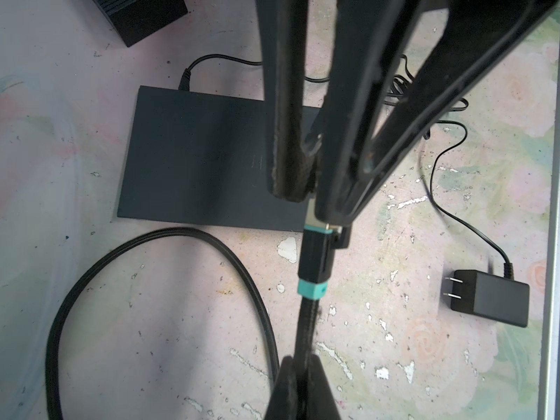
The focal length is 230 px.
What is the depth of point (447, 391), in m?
0.203
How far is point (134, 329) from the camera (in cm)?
18.7
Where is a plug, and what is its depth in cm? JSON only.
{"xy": [491, 296], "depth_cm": 19.1}
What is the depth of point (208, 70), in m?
0.226
